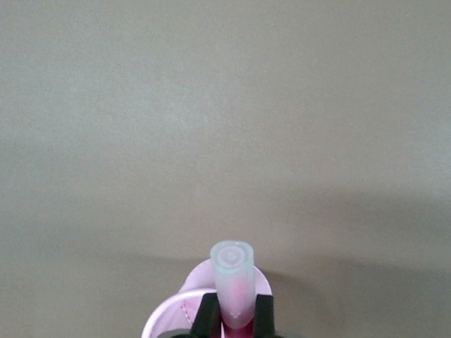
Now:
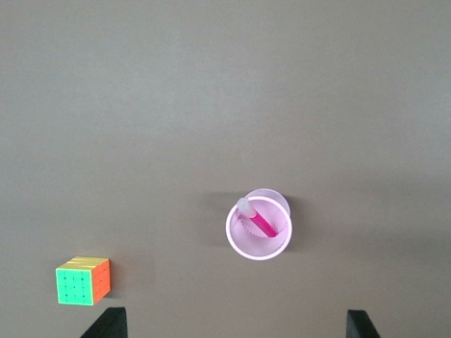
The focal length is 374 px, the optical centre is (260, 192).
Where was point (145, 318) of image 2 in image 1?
out of view
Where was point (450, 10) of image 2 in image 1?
out of view
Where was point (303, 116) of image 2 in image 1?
[309, 133]
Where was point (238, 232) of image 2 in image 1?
out of view
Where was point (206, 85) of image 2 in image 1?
[139, 64]
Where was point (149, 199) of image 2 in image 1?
[24, 256]
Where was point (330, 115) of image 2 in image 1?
[357, 135]
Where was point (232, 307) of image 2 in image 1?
out of view
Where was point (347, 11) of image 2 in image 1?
out of view
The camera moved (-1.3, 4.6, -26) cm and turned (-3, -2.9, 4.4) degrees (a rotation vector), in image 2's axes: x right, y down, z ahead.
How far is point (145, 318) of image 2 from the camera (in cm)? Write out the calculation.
Same point in image 1: out of view, so can't triangulate
Depth by eye ≈ 64.9 cm
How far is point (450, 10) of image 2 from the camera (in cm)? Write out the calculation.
Same point in image 1: out of view, so can't triangulate
Depth by eye ≈ 53.4 cm
